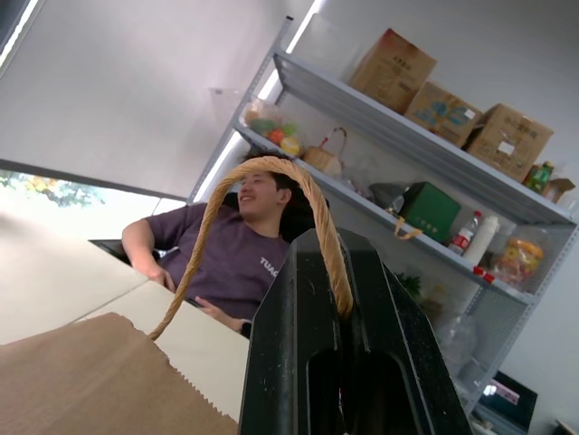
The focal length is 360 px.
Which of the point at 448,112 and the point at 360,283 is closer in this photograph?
the point at 360,283

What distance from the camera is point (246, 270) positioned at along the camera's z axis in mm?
940

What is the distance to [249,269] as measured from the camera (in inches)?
37.09

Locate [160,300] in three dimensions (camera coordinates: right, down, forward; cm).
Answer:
(-23.0, 14.9, 64.0)

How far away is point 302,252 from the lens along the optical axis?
73 mm

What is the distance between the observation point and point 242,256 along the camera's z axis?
954mm

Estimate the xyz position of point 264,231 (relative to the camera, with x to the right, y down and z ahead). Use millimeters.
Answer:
(-67, 38, 990)

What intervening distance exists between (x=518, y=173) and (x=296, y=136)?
0.934 metres

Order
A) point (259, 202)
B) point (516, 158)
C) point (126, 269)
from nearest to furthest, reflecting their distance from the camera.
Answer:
point (126, 269)
point (259, 202)
point (516, 158)

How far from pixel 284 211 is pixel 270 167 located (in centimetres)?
93.0

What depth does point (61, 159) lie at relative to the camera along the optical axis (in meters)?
0.972

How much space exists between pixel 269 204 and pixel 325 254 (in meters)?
0.908

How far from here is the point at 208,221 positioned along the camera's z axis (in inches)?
4.60

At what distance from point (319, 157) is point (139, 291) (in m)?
1.045

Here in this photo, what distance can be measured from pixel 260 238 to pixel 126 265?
0.373 m

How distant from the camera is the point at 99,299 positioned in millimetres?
530

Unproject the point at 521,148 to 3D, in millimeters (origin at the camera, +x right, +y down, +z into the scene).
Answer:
(955, -286, 1445)

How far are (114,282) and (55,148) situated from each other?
0.559 m

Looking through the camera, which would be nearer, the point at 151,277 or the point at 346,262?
the point at 346,262

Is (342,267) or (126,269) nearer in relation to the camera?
(342,267)

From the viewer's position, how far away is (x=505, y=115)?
1446mm

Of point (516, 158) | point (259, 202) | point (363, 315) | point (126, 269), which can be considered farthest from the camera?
point (516, 158)

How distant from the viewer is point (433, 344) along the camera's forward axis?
0.061 m
